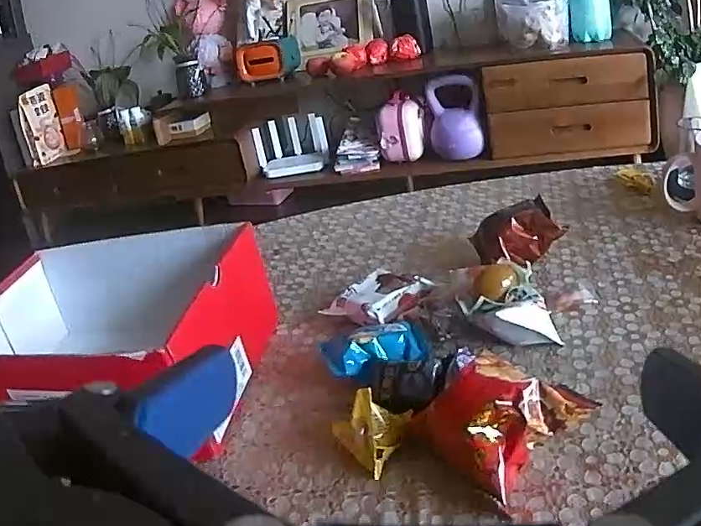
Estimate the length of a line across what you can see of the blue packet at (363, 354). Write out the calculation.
Actual size ≈ 8.0 cm
Opposite edges: (329, 368), (421, 333)
Apparent size = √((421 − 329)² + (368 − 333)²) = 98 px
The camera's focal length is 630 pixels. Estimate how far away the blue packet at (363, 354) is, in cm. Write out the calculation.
Depth = focal length × actual size / apparent size = 630 × 8.0 / 98 = 51.4 cm
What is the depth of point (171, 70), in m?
2.308
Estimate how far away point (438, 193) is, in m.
0.865
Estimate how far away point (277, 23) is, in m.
2.137
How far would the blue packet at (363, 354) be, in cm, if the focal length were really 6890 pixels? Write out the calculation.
Depth = focal length × actual size / apparent size = 6890 × 8.0 / 98 = 562.4 cm
